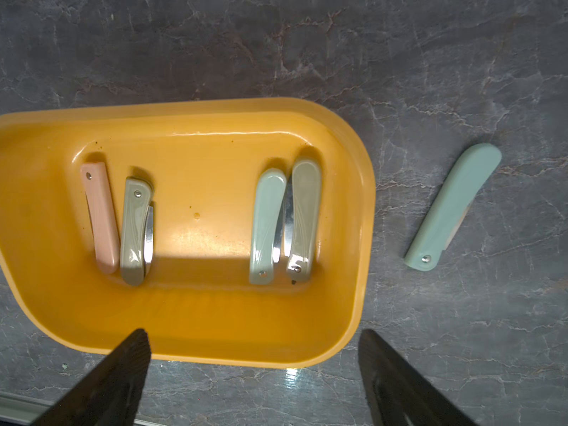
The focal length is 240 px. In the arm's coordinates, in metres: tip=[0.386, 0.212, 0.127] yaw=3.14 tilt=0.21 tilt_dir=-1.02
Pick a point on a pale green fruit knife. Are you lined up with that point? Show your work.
Pale green fruit knife: pixel (474, 167)
Spot straight below the gripper: (266, 232)
Offset right in the picture ≈ 0.144 m
Offset up in the picture ≈ 0.052 m
Picture right, in the arm's axes = (cos(yaw), sin(yaw)) = (cos(3.14), sin(3.14)) = (-1.000, 0.002)
Picture up, in the arm's axes = (-sin(yaw), cos(yaw)) = (-0.002, -1.000)
Move = offset right × picture right + offset up × picture up = 0.144 × (-1.000, 0.002) + 0.052 × (-0.002, -1.000) = (-0.144, -0.052) m
Target = tip + move = (0.386, 0.212) + (-0.144, -0.052) = (0.242, 0.160) m
Length of the move = √((-0.144)² + (-0.052)²) = 0.153 m
Lined up (within 0.02 m)? 0.153 ≥ 0.02, so no
